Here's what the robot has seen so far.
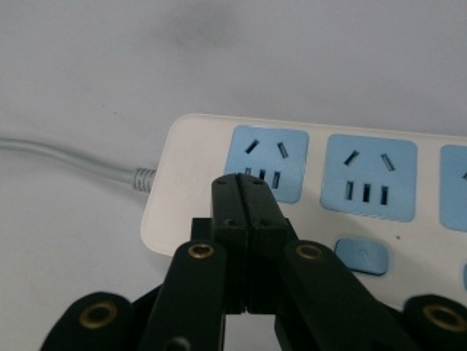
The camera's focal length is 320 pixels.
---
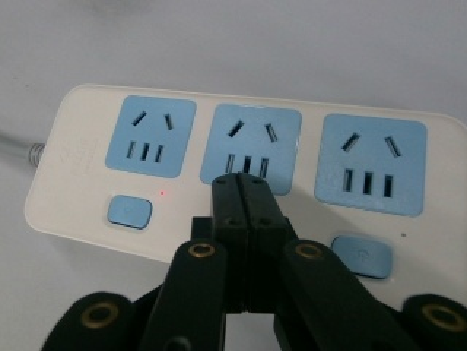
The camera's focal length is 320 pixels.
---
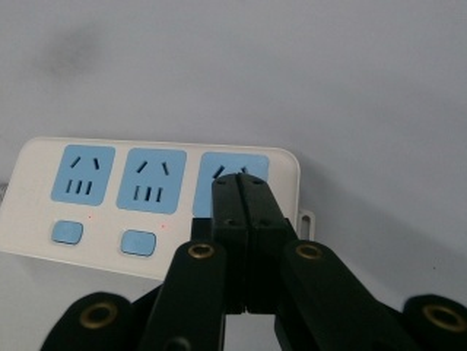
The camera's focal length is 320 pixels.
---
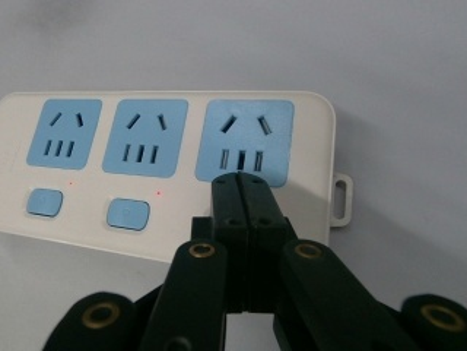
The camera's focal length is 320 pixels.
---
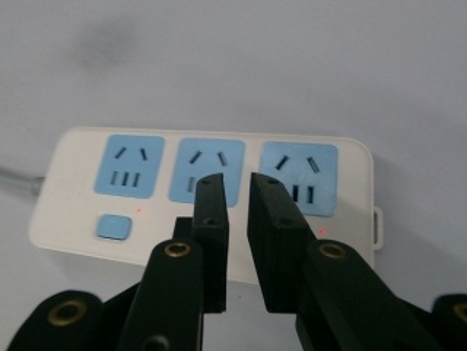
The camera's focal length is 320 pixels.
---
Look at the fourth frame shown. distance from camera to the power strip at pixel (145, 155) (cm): 13
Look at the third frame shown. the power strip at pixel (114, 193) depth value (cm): 16
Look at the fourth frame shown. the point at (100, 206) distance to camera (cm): 12
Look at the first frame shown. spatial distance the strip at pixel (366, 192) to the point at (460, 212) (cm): 3
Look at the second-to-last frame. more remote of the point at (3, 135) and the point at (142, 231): point at (3, 135)
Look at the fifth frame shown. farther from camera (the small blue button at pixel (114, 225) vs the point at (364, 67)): point at (364, 67)
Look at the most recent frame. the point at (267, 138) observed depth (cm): 15
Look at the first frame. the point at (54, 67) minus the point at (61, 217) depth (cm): 5
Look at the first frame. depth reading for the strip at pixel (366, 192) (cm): 13
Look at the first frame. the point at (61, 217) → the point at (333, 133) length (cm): 16
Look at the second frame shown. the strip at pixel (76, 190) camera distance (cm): 13
